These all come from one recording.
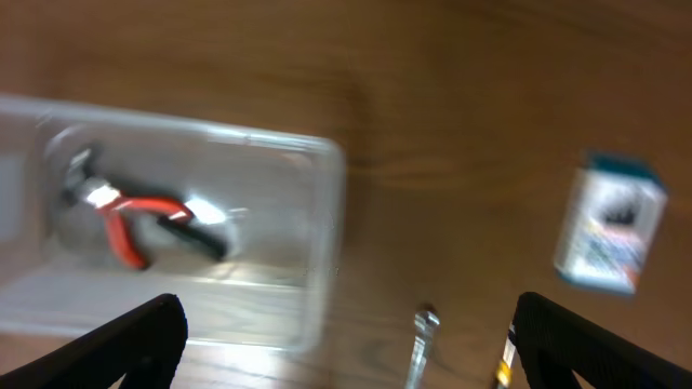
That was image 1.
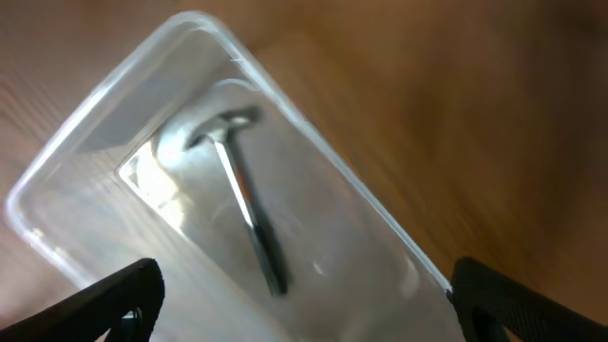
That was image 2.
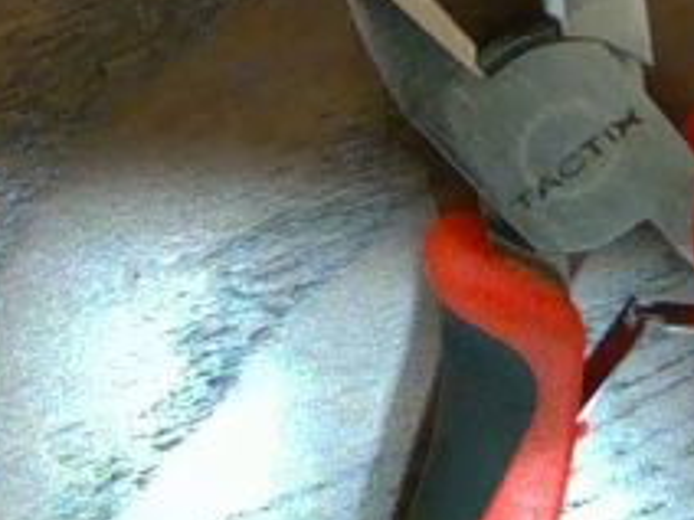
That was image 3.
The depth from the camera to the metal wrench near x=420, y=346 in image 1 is 41.1 centimeters.
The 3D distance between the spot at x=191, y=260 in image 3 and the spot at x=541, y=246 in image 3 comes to 2.8 centimeters.
